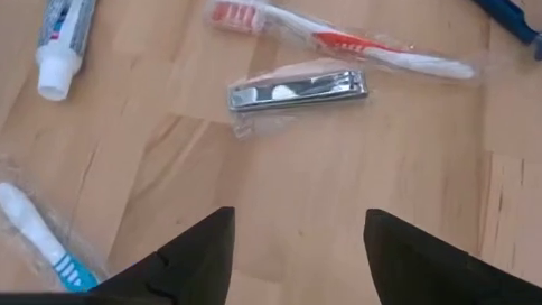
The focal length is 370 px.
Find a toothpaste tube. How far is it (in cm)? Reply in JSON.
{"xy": [68, 28], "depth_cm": 22.0}
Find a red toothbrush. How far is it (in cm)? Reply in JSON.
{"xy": [343, 38], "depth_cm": 21.7}
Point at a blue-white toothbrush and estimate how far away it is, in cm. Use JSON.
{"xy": [35, 234], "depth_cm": 18.6}
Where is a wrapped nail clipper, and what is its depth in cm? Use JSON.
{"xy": [298, 89], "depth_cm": 20.4}
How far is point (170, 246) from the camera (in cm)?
7.9
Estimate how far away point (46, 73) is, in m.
0.207
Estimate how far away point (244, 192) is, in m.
0.197
